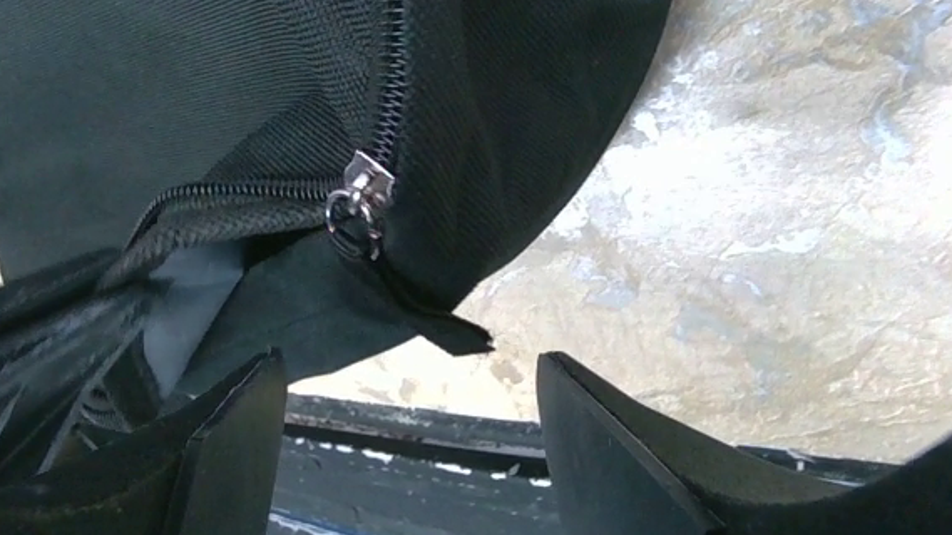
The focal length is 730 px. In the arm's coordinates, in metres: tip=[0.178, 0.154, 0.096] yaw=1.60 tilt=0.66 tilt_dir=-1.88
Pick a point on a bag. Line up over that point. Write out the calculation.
Bag: pixel (250, 9)
Going straight down, the gripper lands at: (596, 182)
Gap right in the picture ≈ -0.062 m
Gap up in the picture ≈ 0.056 m
Picture right, in the arm's axes = (cos(yaw), sin(yaw)) = (cos(1.60), sin(1.60)) = (-0.029, 1.000)
Picture up, in the arm's axes = (-sin(yaw), cos(yaw)) = (-1.000, -0.029)
Move = gap right × picture right + gap up × picture up = -0.062 × (-0.029, 1.000) + 0.056 × (-1.000, -0.029) = (-0.054, -0.064) m
New position = tip + move = (0.178, 0.154) + (-0.054, -0.064) = (0.124, 0.090) m
Distance to move = √((-0.054)² + (-0.064)²) = 0.084 m
Lined up to begin with (within 0.02 m)? 0.084 ≥ 0.02, so no
